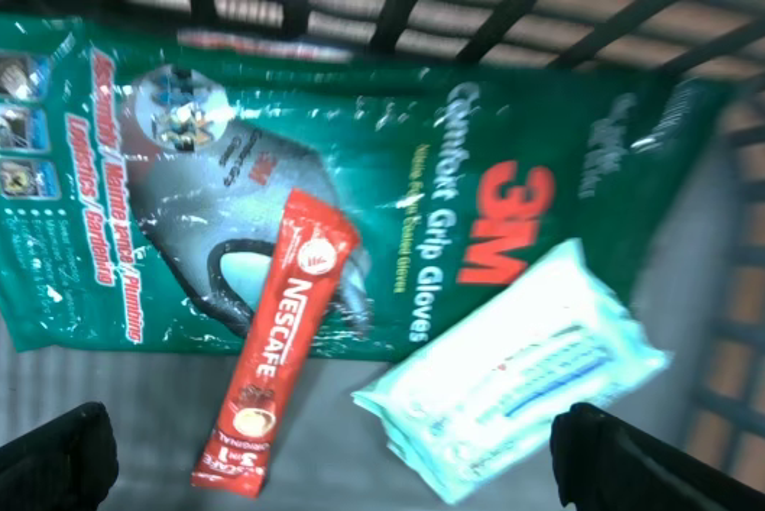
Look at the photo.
Along the direction of approach, how far does the package at pixel (550, 349) lie ahead of the tips? -> 9.1 cm.
Relative move from jaws to the green packet? -> Left: 7.5 cm; up: 3.6 cm; forward: 10.0 cm.
Left/right offset of the package at pixel (550, 349) with respect to the end effector? -> Right: 8.9 cm.
I need to line up with the basket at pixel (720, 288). How far sideways? -> Right: 17.7 cm.
Lateral offset, tool tip to the red Nescafe stick sachet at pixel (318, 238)? -> Left: 0.8 cm.
